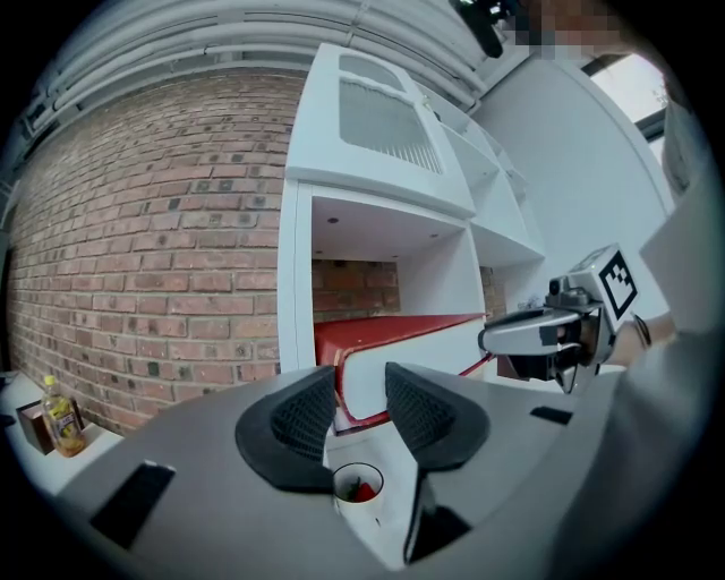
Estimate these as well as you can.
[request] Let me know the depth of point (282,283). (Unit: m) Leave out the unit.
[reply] 0.142
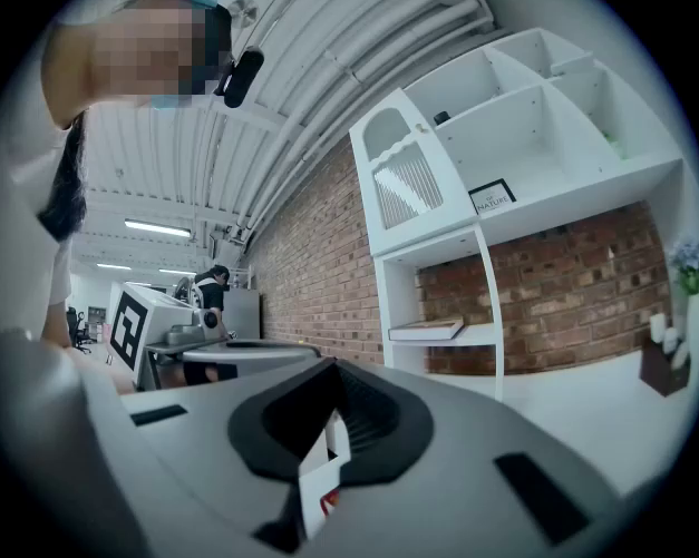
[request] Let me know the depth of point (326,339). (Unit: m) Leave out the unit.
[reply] 1.142
